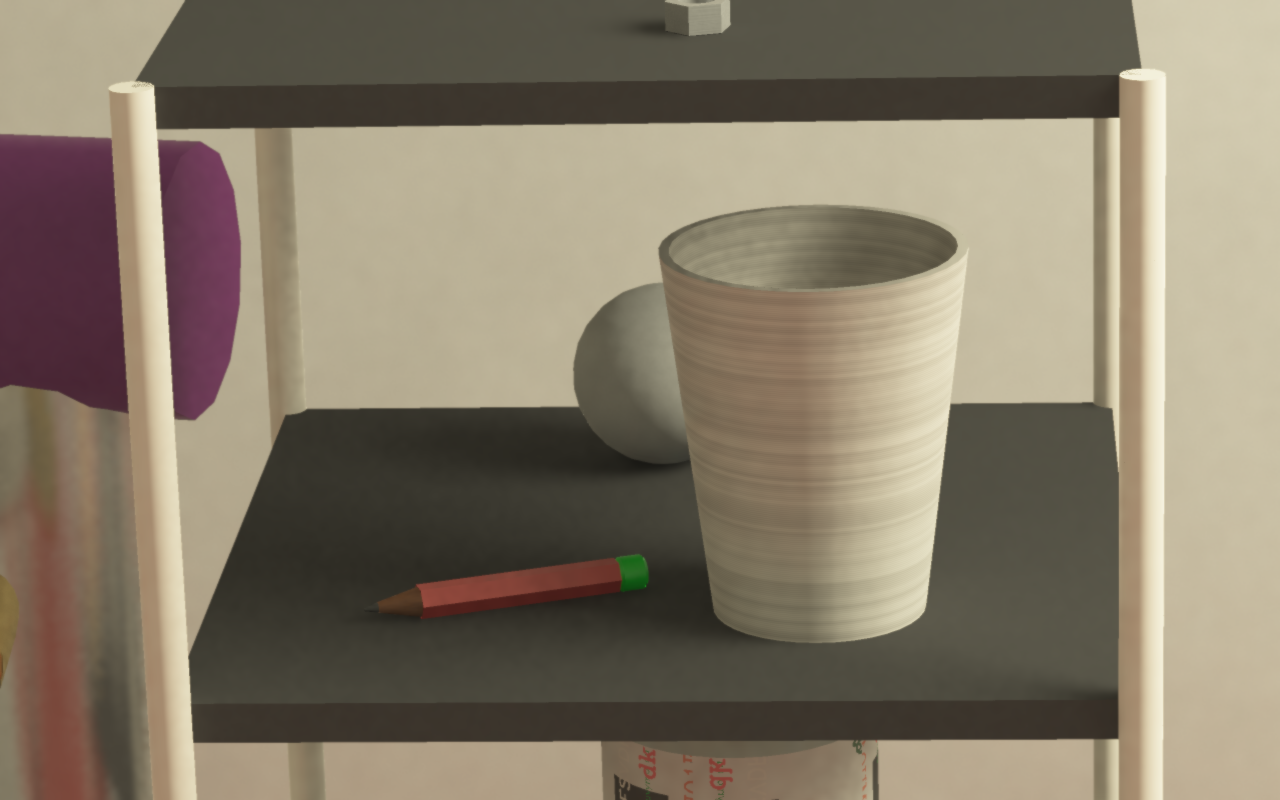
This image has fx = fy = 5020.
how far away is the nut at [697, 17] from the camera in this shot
138 centimetres
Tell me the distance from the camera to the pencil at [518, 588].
146 centimetres
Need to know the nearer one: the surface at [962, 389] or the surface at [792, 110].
the surface at [792, 110]
